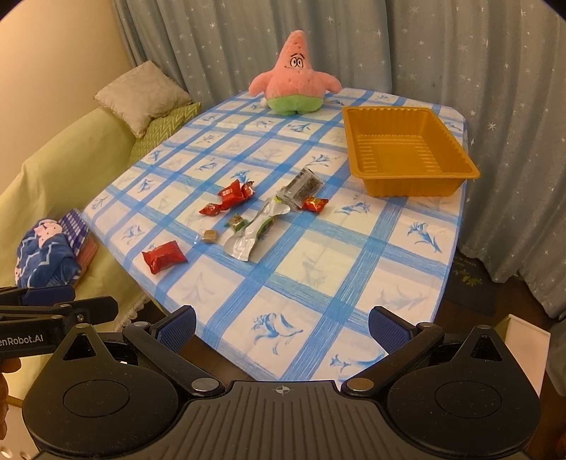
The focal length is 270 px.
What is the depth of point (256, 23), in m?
0.801
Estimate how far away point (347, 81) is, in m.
0.851
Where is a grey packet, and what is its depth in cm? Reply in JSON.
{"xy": [304, 184], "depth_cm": 43.3}
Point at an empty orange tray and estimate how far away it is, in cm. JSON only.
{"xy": [406, 150], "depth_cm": 49.4}
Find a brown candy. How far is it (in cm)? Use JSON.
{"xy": [209, 236], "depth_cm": 41.0}
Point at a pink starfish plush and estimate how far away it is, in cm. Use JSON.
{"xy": [295, 78], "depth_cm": 59.0}
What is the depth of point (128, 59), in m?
1.240
